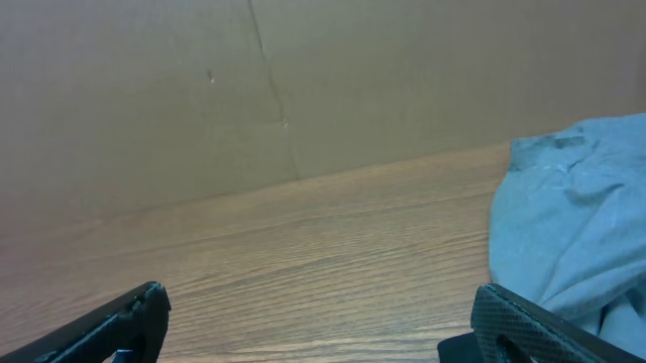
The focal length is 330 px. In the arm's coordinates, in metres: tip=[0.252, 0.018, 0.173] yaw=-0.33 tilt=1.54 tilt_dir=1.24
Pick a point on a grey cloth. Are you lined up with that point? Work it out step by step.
Grey cloth: at (575, 222)
Where the gripper would land if lowered vertically: below the picture
Error right in the picture ≈ 0.216 m
Error up in the picture ≈ 0.191 m
Picture right, in the arm's axes = (cos(yaw), sin(yaw)) = (cos(-0.33), sin(-0.33)) = (0.946, -0.324)
Picture up, in the arm's axes = (-sin(yaw), cos(yaw)) = (0.324, 0.946)
Move = error right * picture right + error up * picture up = 0.216 * (0.946, -0.324) + 0.191 * (0.324, 0.946) = (0.266, 0.111) m
Target = tip + move = (0.252, 0.018) + (0.266, 0.111) = (0.518, 0.129) m
Distance to move = sqrt(0.266^2 + 0.111^2) = 0.288 m
Lined up (within 0.02 m)? 0.288 >= 0.02, so no
